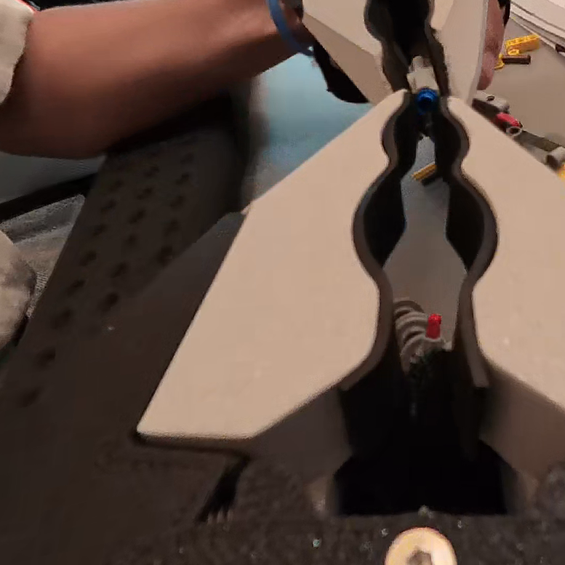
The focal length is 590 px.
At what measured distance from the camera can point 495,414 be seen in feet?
0.232

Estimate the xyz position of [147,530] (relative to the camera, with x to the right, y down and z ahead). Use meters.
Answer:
(-0.011, 0.022, 0.067)

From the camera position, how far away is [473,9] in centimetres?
15.1

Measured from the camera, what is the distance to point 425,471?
20.1 cm

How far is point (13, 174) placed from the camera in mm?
556

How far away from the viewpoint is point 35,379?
0.290 m

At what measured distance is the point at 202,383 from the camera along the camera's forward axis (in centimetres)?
7.8

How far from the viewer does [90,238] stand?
14.01 inches

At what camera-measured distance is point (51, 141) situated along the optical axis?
44.7 centimetres

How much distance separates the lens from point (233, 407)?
74mm
